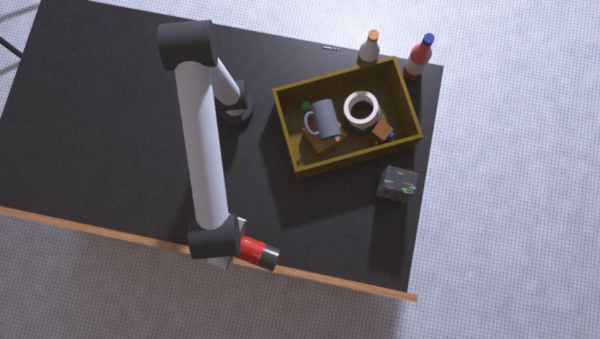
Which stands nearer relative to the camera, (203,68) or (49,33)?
(203,68)

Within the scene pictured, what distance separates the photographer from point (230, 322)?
88.39 inches

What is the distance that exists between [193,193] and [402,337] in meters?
1.554

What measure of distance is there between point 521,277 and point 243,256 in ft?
4.989

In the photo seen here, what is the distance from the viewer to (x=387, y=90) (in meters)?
1.599

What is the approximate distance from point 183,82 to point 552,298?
2.008 meters

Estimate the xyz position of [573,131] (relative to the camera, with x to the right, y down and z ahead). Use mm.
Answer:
(1293, -179, 2390)

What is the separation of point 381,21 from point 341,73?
45.90 inches

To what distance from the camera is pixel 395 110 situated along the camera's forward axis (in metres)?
1.585

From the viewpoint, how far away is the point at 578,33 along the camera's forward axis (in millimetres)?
2491

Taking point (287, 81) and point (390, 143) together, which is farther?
point (287, 81)

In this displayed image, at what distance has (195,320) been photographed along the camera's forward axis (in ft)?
7.379

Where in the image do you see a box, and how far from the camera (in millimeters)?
[397, 184], 1377 millimeters

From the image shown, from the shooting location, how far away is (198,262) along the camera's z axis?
230.1 centimetres

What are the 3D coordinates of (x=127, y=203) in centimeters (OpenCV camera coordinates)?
(-52.9, 10.5, 154.5)

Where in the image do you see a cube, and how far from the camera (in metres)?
[381, 131], 1.479 metres

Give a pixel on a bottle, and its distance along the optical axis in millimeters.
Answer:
(368,49), 1446 millimeters

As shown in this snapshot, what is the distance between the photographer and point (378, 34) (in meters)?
1.392

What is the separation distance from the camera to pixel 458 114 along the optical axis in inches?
95.24

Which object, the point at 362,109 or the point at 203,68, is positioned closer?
the point at 203,68
